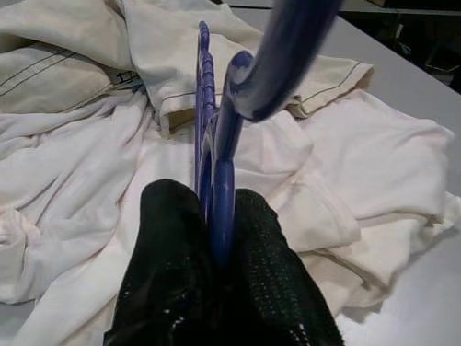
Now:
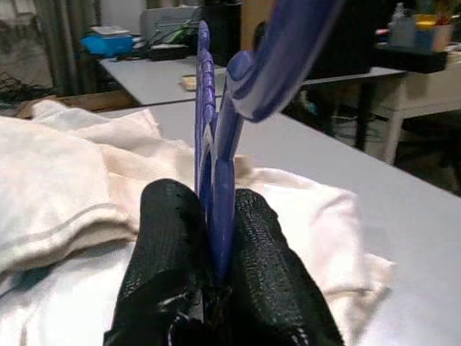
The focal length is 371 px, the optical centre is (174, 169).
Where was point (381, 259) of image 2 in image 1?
[458, 200]
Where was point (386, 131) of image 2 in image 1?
out of view
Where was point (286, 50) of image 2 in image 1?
on the gripper
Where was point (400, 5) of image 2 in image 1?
out of view
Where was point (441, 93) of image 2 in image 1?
out of view
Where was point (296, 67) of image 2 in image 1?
on the gripper
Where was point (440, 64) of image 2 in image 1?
out of view
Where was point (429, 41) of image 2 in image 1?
out of view
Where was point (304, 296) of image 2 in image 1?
on the gripper
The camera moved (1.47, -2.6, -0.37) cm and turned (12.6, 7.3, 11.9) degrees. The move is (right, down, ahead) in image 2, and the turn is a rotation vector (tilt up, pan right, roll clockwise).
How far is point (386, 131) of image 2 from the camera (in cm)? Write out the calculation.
Match in image 1: out of view, so can't triangulate
Depth by eye ~ 103.4 cm
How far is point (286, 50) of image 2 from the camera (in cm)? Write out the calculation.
Match in image 1: it moves with the camera, so can't triangulate
Depth by eye ~ 4.8 cm
